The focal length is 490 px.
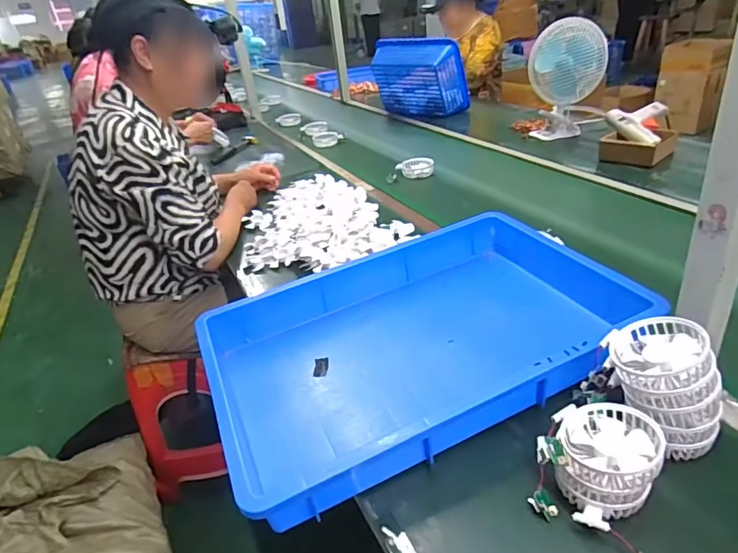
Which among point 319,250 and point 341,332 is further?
point 319,250

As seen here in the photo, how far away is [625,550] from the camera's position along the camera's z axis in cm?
45.2

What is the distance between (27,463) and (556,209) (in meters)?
1.257

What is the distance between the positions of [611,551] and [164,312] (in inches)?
37.07

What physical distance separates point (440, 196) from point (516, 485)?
0.804 metres

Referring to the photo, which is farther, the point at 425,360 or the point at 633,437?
the point at 425,360

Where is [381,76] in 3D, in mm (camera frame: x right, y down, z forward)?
(45, -723, 1755)

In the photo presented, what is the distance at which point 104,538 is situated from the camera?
1033 millimetres

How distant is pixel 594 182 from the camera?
105.1 centimetres

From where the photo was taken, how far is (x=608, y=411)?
1.647ft

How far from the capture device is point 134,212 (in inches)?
38.17

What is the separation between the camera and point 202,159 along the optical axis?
61.11 inches

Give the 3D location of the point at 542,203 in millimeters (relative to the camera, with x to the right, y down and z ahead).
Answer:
(389, -165, 1090)

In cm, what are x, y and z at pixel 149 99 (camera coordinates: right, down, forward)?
(-44.0, -35.5, 97.3)

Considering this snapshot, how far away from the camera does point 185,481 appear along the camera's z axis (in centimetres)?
127.0

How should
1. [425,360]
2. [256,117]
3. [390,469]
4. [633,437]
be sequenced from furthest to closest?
[256,117] → [425,360] → [390,469] → [633,437]

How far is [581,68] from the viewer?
1202 millimetres

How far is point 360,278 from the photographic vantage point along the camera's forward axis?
0.825 meters

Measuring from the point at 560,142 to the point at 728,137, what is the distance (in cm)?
98.8

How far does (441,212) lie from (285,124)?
0.953 meters

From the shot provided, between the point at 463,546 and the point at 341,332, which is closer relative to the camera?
the point at 463,546

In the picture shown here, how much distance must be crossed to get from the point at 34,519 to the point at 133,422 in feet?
0.990

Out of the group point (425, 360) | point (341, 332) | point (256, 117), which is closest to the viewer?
point (425, 360)
